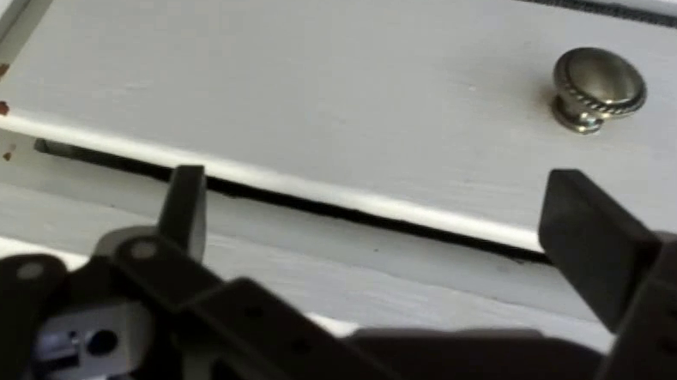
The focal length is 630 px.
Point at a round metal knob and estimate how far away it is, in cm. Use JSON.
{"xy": [598, 81], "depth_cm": 21.6}
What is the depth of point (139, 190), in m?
0.226
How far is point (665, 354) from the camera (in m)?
0.082
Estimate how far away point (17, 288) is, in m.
0.102
